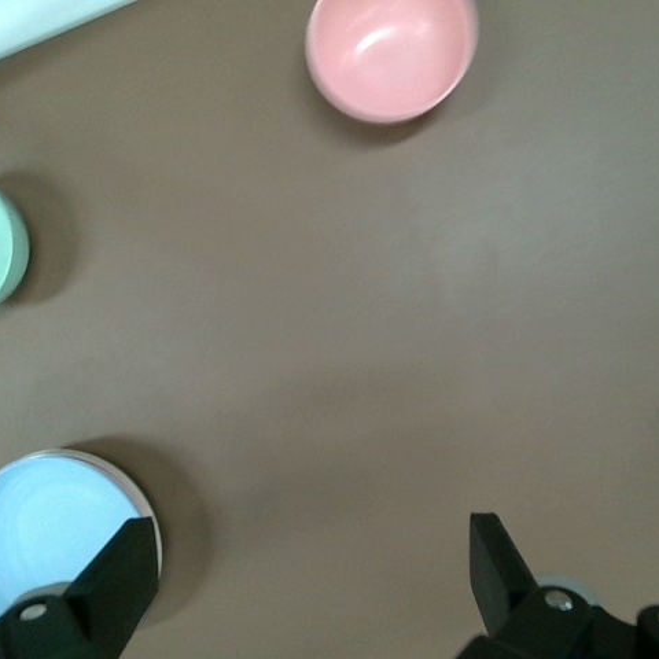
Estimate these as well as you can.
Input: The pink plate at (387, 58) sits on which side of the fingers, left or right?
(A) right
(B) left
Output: A
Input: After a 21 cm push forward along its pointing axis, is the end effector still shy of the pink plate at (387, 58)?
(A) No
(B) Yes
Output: B
